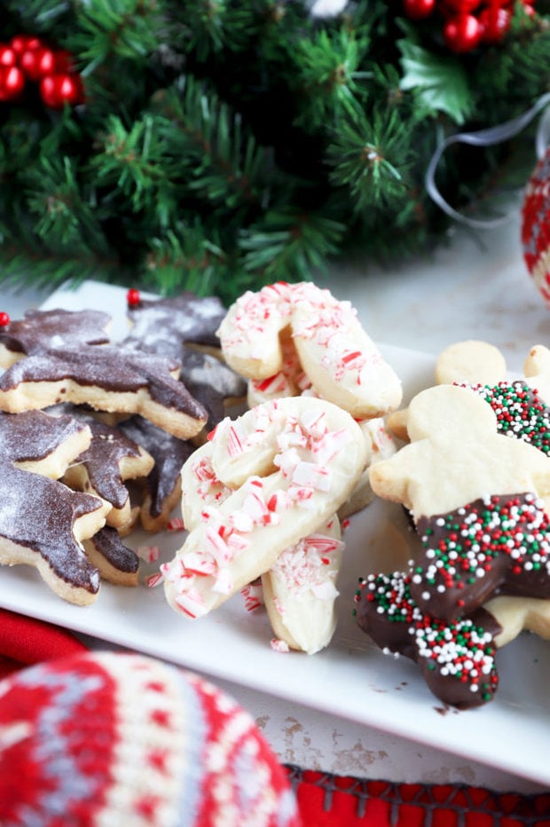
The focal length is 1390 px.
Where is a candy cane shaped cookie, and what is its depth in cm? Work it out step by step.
Position in the image: (264, 497)
Edge pixels: (176, 609), (335, 406)
Apparent span = √((335 − 176)² + (609 − 406)²) = 258 px
Real span ≈ 7.0 cm
Depth = focal length × real span ÷ apparent span = 1390 × 7.0 ÷ 258 = 37.7 cm
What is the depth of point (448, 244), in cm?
56.4
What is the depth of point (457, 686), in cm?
35.7
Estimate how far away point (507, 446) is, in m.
0.37
